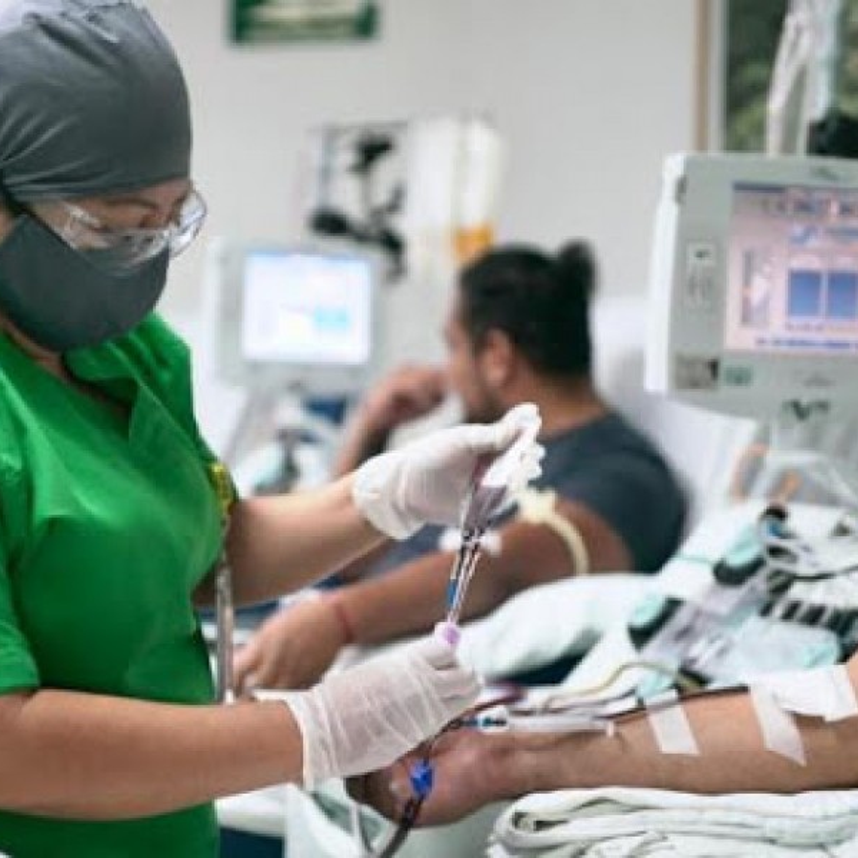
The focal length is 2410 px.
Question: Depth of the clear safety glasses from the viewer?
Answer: Looking through the camera, the clear safety glasses is about 1.77 metres away.

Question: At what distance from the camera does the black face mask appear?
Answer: From the lens, the black face mask is about 1.76 metres away.

